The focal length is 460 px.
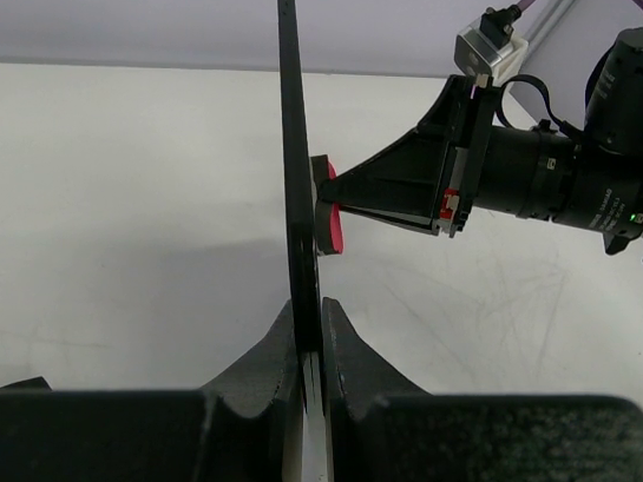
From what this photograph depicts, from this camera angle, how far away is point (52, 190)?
0.39 m

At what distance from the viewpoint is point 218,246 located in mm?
416

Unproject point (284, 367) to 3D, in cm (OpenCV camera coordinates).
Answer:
(-0.7, 2.5, 9.0)

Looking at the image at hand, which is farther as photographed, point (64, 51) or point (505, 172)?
point (64, 51)

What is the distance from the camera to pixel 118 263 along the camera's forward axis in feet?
1.22

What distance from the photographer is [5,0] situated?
45.2 cm

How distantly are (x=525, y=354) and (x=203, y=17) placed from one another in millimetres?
526

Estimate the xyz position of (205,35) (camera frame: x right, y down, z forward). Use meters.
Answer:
(-0.143, -0.254, 0.578)

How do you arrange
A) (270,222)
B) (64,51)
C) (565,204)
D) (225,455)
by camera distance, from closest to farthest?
(225,455)
(565,204)
(270,222)
(64,51)

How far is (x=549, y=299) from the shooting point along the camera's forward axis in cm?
52.6

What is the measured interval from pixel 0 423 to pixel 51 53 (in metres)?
0.59

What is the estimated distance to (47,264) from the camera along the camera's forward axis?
1.152ft

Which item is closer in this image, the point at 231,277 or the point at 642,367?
the point at 231,277

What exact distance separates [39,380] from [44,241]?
11.8cm

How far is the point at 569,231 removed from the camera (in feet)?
2.08

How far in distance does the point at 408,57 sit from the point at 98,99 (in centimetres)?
50.7

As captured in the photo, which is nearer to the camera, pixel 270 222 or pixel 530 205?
pixel 530 205

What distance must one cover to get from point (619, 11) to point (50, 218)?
0.91 meters

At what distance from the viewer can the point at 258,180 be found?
485 mm

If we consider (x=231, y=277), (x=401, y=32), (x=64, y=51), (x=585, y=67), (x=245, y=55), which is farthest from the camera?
(x=585, y=67)

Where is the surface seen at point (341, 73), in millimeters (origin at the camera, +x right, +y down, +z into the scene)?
(31, -257, 718)

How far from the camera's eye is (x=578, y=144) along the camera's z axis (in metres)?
0.28

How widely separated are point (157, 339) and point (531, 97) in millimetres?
875
